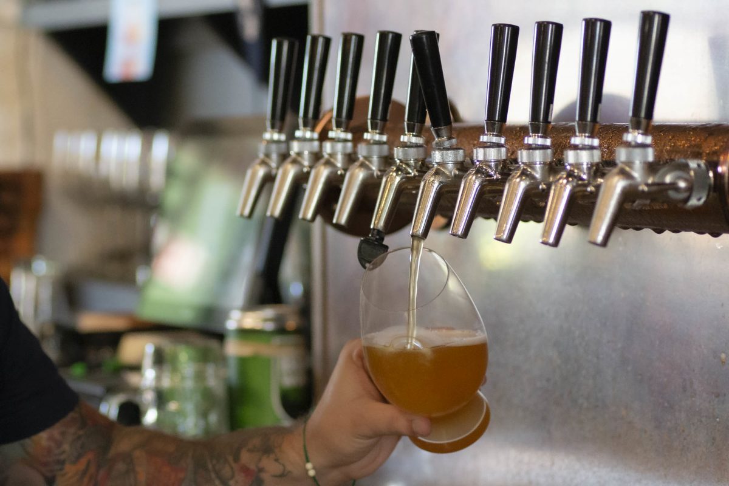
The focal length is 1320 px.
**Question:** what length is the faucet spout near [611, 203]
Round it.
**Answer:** approx. 6 cm

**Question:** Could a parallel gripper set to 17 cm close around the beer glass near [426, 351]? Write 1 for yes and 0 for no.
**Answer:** 1

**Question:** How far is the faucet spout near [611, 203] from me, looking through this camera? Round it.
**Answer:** approx. 92 cm

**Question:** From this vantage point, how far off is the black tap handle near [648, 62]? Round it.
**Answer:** approx. 92 cm

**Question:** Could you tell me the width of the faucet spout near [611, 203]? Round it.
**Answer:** approx. 2 cm

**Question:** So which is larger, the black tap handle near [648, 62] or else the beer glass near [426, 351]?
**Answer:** the beer glass

